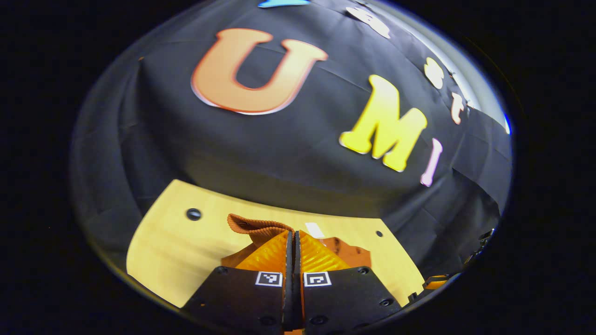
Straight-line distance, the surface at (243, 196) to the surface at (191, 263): 12.9 in.
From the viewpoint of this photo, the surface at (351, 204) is 23.2 in away.
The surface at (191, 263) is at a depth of 8.3 in.
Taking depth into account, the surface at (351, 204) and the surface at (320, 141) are 13.9 in apart.
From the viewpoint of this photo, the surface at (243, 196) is 19.7 in away.
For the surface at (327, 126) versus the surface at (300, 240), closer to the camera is the surface at (300, 240).
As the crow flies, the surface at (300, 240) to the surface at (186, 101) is 17.3 in.
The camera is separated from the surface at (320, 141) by 16.2 in.
